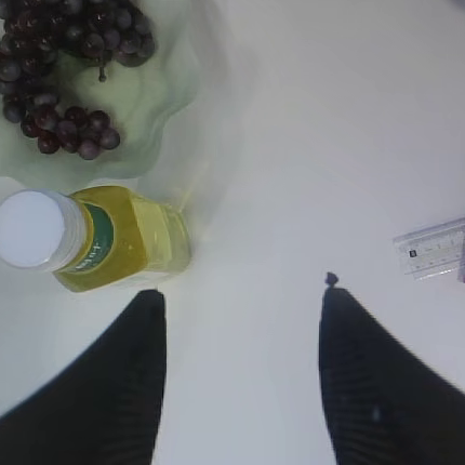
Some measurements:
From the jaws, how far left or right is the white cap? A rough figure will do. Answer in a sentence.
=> Taken left-right from the claw, the white cap is located 10 centimetres to the left.
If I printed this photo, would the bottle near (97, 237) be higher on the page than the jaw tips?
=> Yes.
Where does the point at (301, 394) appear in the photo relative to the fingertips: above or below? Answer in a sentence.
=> In the photo, the point at (301, 394) is below the fingertips.
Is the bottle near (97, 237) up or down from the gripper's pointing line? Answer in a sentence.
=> To aim directly at the bottle near (97, 237), the end effector must shift, in its own frame, down.
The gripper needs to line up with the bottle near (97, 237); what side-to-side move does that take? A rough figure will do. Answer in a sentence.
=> I need to move sideways to line up with the bottle near (97, 237), and the move is 8 centimetres to the left.
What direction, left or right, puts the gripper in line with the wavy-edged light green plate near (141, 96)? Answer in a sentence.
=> To bring the tool in line with the wavy-edged light green plate, nudge it left.
